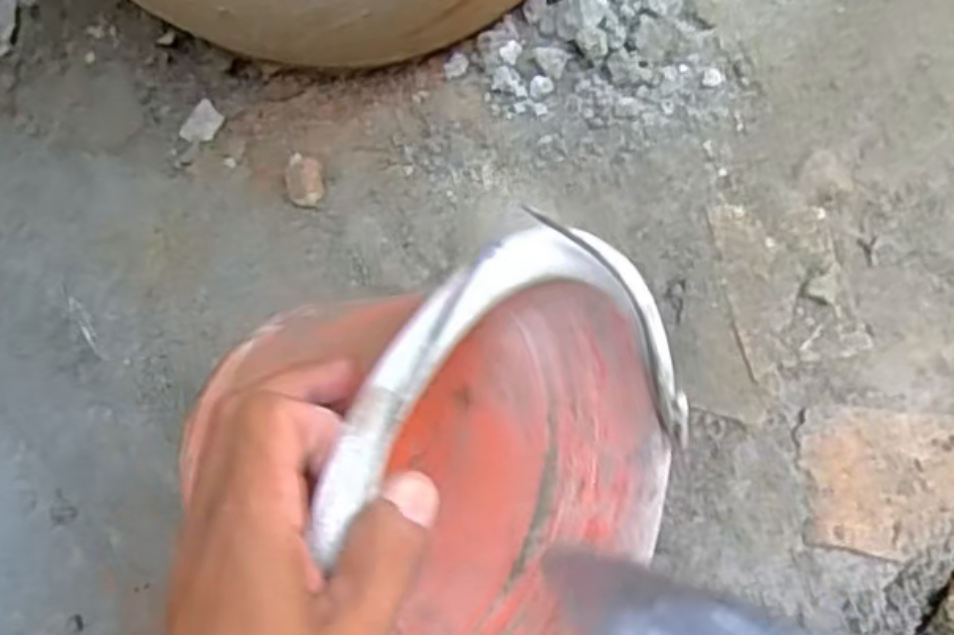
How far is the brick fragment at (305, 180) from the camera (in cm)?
65.7
